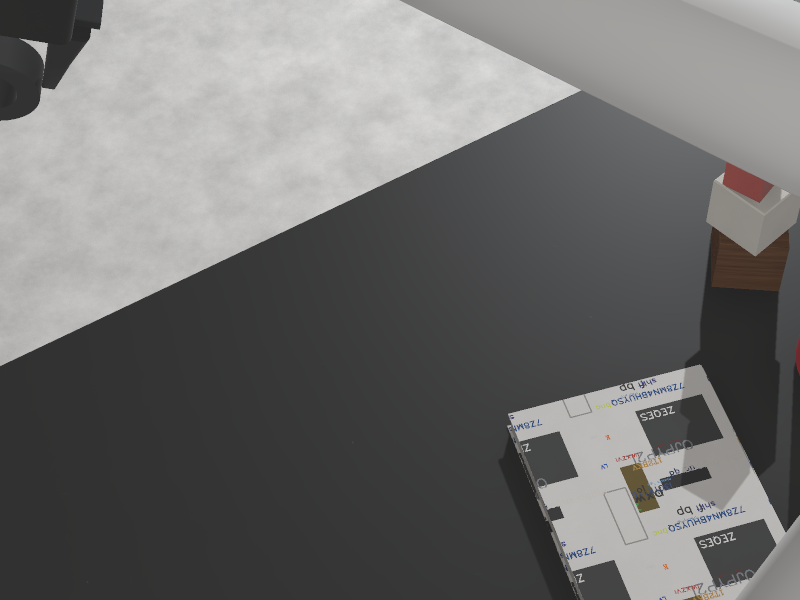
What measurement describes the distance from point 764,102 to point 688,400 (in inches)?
26.60

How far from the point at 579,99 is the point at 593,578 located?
0.394 metres

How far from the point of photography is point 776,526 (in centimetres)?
99.3

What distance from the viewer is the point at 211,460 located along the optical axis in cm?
104.4

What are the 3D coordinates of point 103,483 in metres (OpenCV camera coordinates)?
(-0.178, 0.110, 1.035)

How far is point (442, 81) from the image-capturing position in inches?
90.79

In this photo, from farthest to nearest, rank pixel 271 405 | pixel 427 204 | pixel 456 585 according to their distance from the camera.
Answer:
1. pixel 427 204
2. pixel 271 405
3. pixel 456 585

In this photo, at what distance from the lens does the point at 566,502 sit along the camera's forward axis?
3.297 feet

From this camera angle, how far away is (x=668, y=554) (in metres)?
0.982

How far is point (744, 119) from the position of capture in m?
0.393

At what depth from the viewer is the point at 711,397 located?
1.049 m

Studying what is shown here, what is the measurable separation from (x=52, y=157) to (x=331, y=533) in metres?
1.328

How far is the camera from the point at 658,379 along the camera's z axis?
3.472ft

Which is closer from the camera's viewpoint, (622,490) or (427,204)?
(622,490)

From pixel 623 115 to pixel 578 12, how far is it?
0.798 m

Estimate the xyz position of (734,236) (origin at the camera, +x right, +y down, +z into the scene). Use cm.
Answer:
(21.0, -4.0, 108.3)

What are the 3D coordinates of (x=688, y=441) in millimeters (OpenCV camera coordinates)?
(172, 85, 1030)

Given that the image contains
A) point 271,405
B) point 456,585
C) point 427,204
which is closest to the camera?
point 456,585

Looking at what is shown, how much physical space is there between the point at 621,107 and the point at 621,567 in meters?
0.584

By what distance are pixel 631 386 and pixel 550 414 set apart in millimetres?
55

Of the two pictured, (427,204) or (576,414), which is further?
(427,204)

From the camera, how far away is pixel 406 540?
100.7 centimetres
